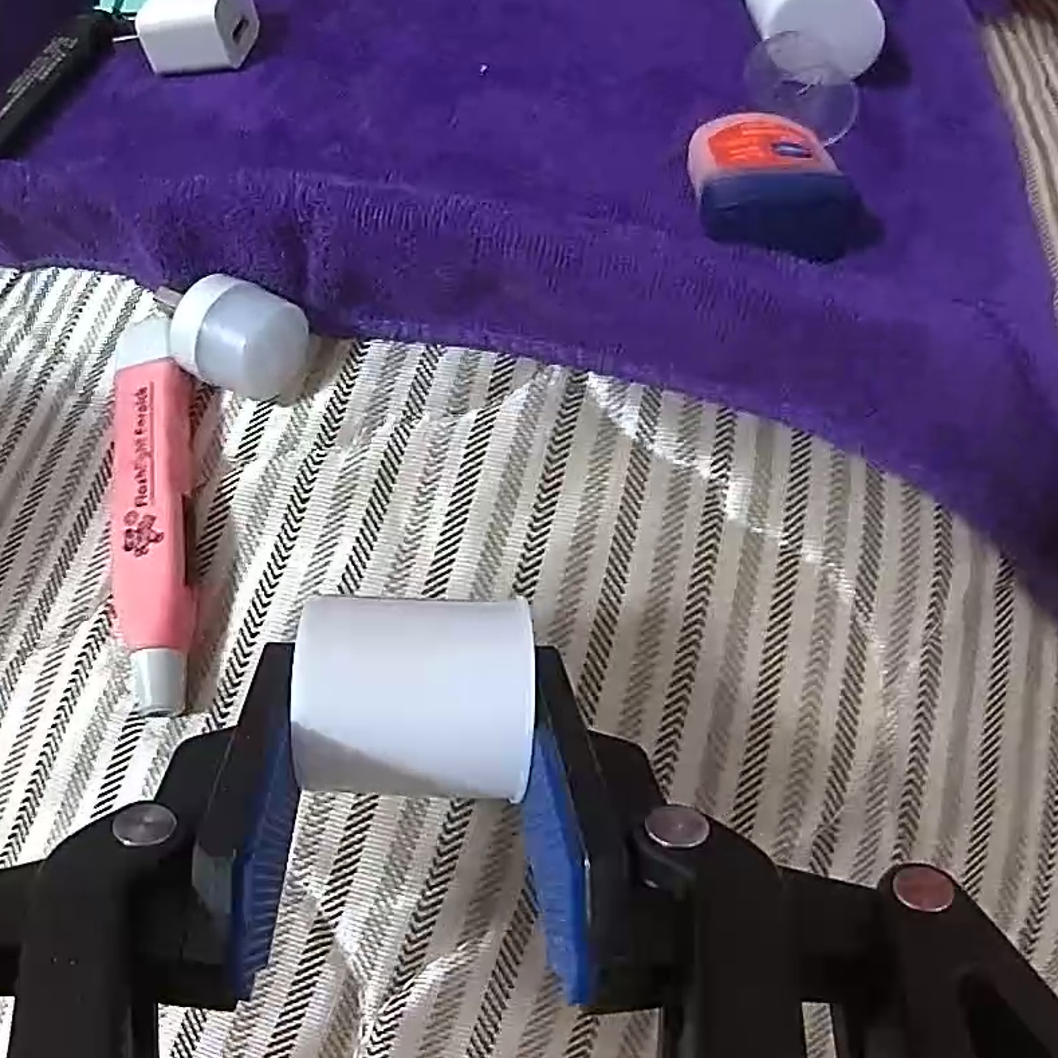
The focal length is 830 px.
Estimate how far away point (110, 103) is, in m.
0.24
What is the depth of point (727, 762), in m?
0.13
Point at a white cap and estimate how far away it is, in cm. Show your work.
Pixel: (242, 338)
Opposite edges: (173, 313), (306, 361)
Size in the image = sqrt((306 - 173)^2 + (361 - 313)^2) = 141 px
Actual size: about 3.0 cm
Distance from the camera = focal length * actual size / size in the image = 830 * 3.0 / 141 = 17.7 cm
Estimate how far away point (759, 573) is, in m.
0.14
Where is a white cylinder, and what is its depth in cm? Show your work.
Pixel: (405, 695)
Opposite edges: (291, 696), (533, 701)
Size in the image = sqrt((533 - 291)^2 + (701 - 696)^2) = 242 px
Actual size: about 3.0 cm
Distance from the camera = focal length * actual size / size in the image = 830 * 3.0 / 242 = 10.3 cm
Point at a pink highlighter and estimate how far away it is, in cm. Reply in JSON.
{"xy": [152, 398], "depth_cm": 16.7}
